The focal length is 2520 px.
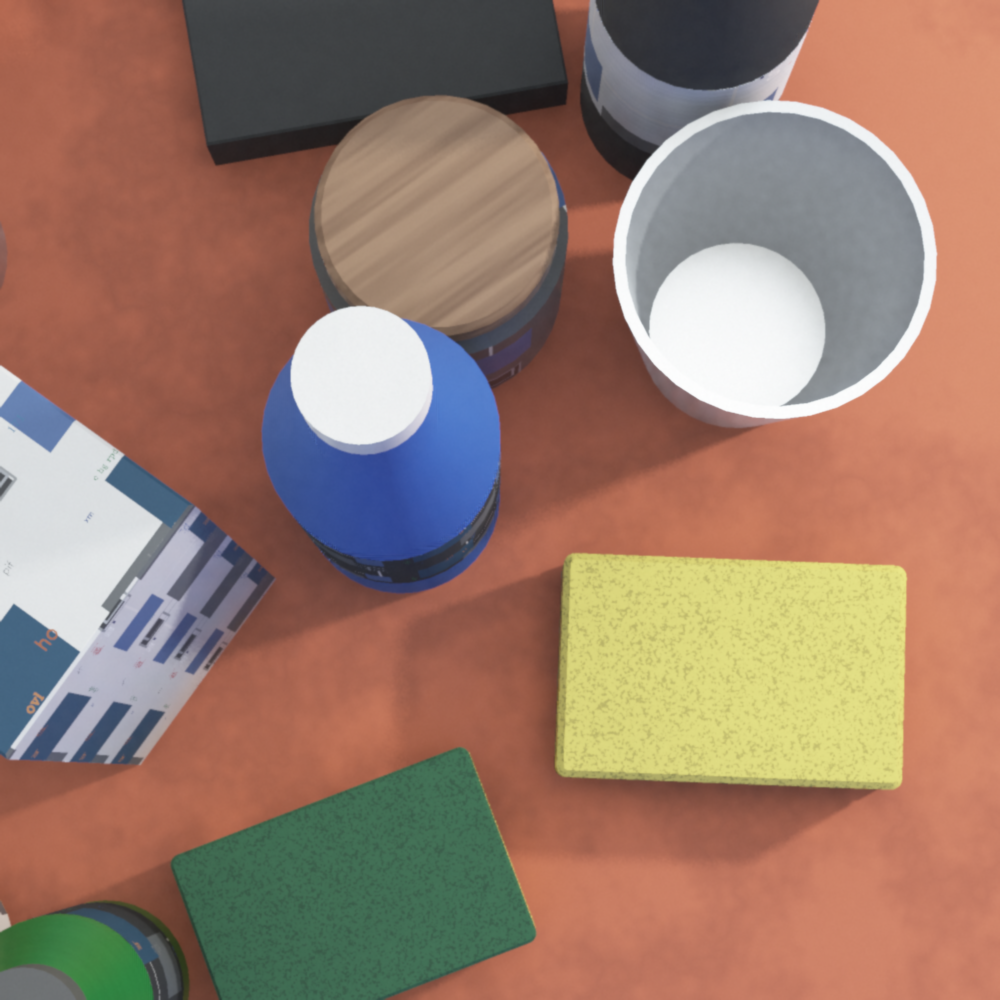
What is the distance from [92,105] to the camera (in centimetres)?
78.5

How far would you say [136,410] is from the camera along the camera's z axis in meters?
0.775

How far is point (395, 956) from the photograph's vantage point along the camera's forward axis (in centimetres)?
72.2

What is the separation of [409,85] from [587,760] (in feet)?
0.685

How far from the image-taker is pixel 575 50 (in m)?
0.787

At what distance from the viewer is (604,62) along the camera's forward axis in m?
0.695

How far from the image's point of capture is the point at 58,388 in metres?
0.775

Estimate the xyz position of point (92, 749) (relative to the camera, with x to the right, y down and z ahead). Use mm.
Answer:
(-106, 65, 657)

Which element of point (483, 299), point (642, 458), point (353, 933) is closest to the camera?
point (483, 299)

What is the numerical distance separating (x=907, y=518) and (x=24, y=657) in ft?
1.033

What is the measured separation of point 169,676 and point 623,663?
132mm

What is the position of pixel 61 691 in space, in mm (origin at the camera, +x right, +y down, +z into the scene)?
(-98, 43, 563)

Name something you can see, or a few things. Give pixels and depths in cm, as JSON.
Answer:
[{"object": "jar", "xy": [445, 228], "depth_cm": 67.7}, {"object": "sponge", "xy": [358, 890], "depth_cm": 72.4}]

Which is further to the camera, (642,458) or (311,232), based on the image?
(642,458)

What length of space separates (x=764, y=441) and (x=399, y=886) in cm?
17.6

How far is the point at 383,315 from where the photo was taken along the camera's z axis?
543mm

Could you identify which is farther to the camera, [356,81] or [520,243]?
[356,81]

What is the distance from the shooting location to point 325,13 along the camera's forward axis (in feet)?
2.498
